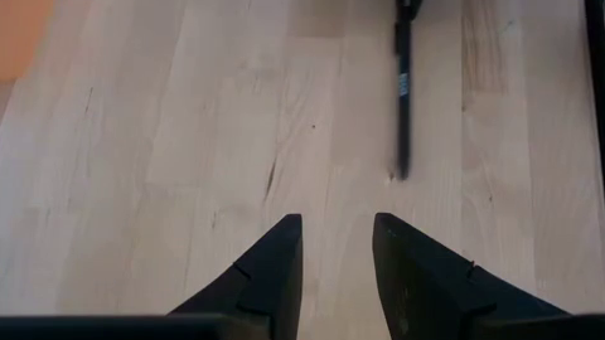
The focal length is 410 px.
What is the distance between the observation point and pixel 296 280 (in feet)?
0.29

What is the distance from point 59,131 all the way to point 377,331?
0.962 feet

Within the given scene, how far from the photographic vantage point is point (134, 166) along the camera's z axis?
0.32 meters

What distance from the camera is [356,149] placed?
0.31m

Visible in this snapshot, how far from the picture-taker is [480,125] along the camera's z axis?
0.995ft

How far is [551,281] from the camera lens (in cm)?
26.9

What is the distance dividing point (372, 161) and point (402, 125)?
0.04 m

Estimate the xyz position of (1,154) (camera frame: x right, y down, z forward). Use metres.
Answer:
(-0.249, -0.013, 0.332)

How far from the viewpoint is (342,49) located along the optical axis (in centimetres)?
33.2

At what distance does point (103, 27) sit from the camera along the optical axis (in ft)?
1.18

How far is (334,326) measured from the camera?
272 mm

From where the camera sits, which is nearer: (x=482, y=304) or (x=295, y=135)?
(x=482, y=304)

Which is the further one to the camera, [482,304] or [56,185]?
[56,185]

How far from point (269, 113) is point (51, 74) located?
19.9 centimetres

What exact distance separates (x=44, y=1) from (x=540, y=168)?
438 millimetres

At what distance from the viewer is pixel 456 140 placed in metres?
0.30

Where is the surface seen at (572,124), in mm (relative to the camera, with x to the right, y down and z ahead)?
(198, -34, 298)

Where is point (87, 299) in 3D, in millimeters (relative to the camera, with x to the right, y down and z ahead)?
(-155, 93, 292)

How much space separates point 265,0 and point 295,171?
6.24 inches

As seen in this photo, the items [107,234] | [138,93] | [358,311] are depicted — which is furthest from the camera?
[138,93]

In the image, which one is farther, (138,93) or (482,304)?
(138,93)

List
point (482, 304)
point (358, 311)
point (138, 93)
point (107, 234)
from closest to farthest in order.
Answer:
point (482, 304) < point (358, 311) < point (107, 234) < point (138, 93)

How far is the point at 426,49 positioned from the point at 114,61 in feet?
0.86
